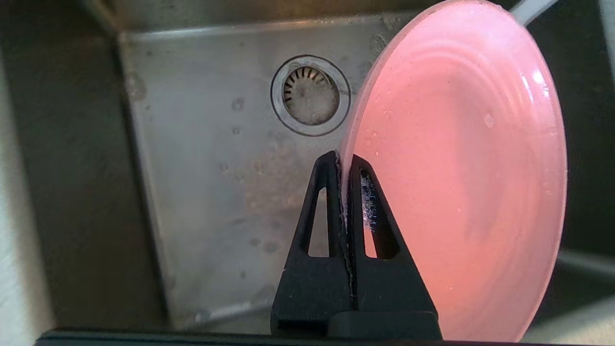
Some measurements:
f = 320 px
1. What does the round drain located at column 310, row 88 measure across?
Close to 0.110 metres.
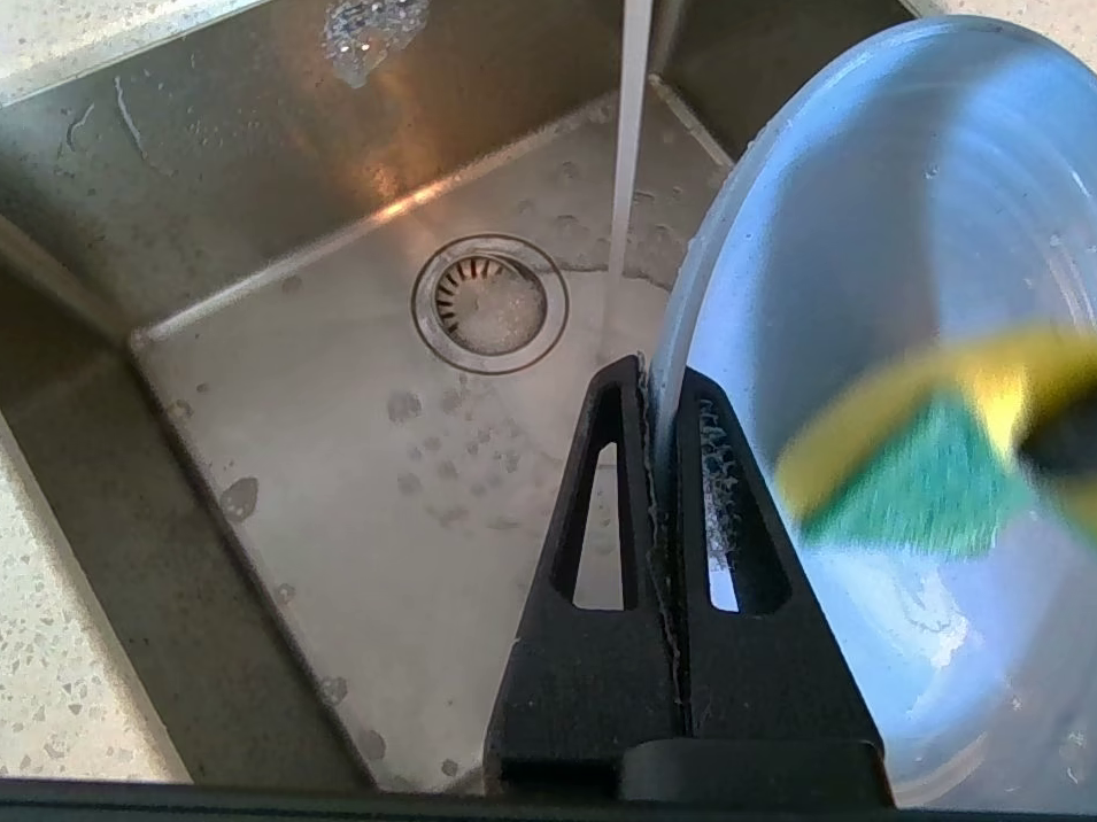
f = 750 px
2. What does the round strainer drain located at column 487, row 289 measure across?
Close to 0.112 metres.
